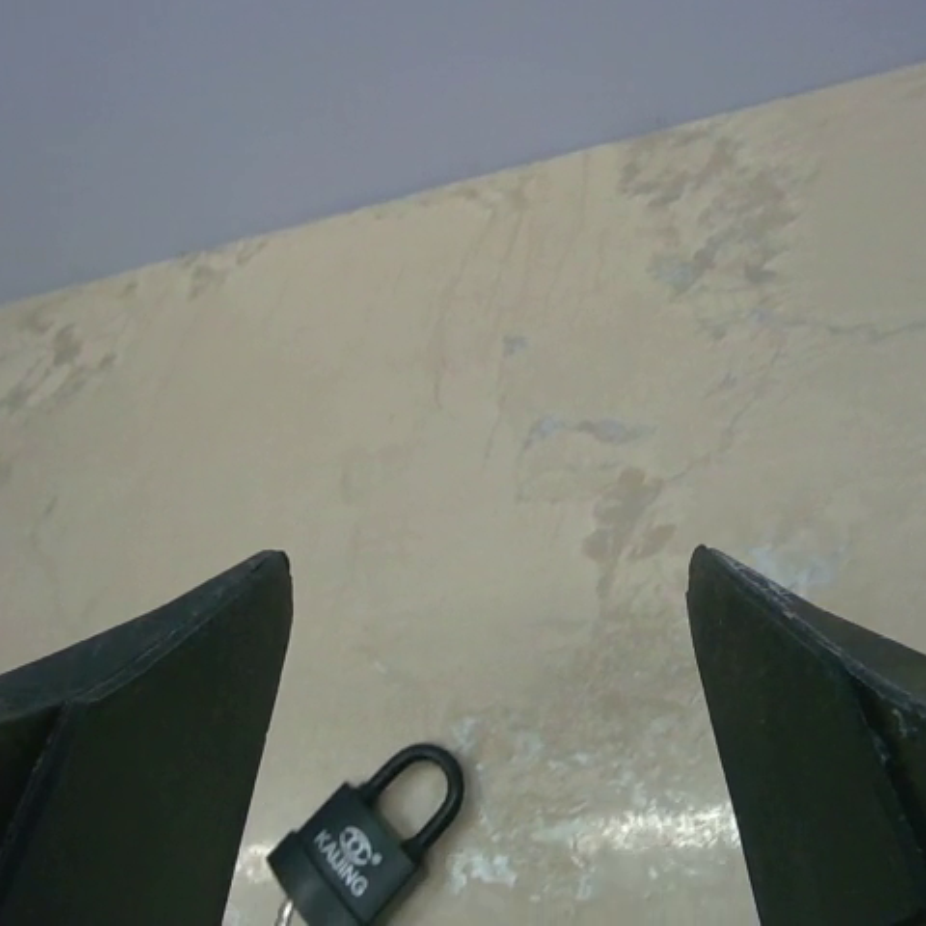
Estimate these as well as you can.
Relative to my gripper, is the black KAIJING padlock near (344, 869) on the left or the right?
left

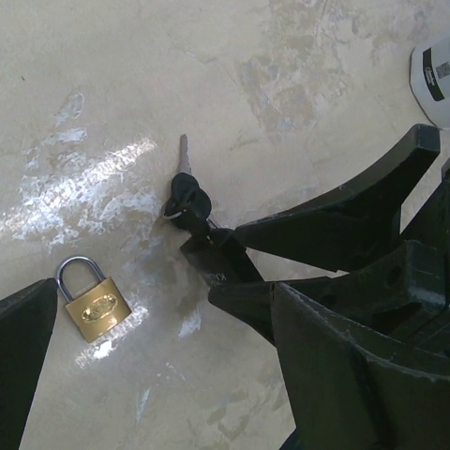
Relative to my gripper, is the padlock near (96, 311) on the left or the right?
left

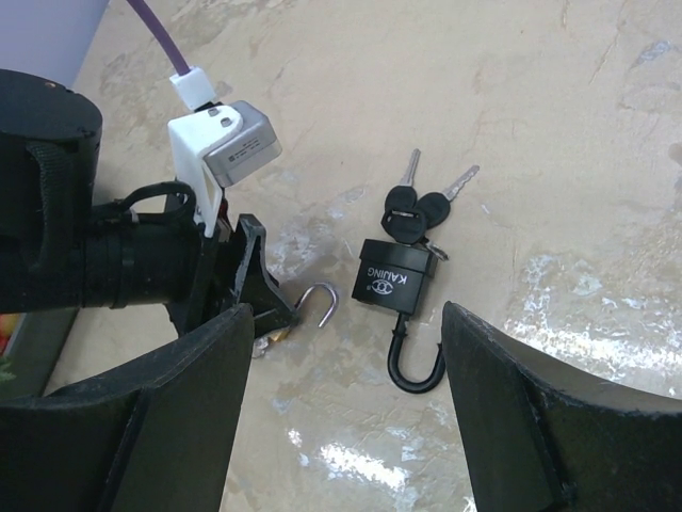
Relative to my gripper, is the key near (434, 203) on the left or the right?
right

